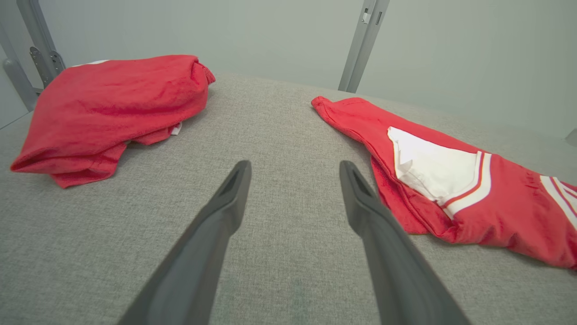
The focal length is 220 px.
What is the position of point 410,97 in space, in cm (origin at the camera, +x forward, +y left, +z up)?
(78.9, -44.5, 20.7)

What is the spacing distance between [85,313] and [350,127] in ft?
0.987

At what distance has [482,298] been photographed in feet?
0.543

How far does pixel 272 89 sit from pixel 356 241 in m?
0.292

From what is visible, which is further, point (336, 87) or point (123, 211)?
point (336, 87)

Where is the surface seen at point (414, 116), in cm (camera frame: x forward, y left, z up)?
(39.3, -22.8, 6.9)

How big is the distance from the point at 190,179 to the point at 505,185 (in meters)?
0.344

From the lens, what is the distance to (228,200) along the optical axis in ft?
0.269

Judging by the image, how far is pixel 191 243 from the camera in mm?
66

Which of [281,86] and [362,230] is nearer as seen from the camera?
[362,230]

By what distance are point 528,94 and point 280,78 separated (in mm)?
910

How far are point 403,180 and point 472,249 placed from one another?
84mm

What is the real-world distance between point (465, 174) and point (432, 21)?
2.040 ft

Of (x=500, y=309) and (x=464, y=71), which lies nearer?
(x=500, y=309)

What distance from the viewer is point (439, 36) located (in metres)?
0.662

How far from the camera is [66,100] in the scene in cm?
18.5

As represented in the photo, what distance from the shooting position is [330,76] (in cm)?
74.0

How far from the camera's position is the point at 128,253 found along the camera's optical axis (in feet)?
0.499

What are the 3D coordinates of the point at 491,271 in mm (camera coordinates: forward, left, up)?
(180, -176, -101)

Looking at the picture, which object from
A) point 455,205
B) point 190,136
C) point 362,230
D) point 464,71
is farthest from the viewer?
point 464,71

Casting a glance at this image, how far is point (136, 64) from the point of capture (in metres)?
0.259

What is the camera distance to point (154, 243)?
160 mm

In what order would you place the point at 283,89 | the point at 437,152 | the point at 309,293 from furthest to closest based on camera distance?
the point at 283,89
the point at 437,152
the point at 309,293
